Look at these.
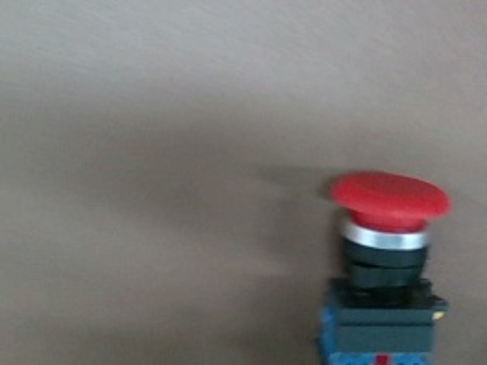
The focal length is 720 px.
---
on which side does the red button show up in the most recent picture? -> right
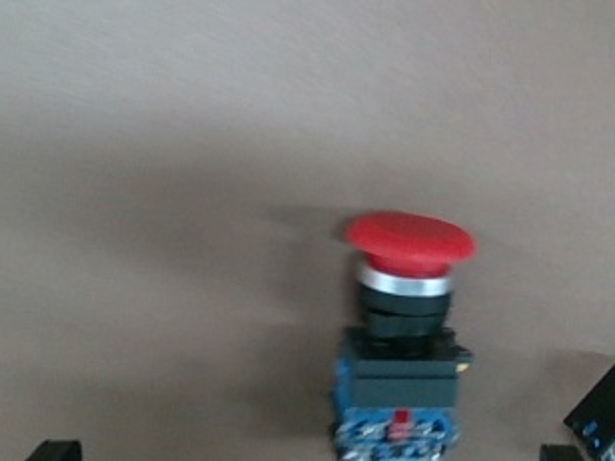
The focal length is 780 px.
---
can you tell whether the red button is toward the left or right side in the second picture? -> right
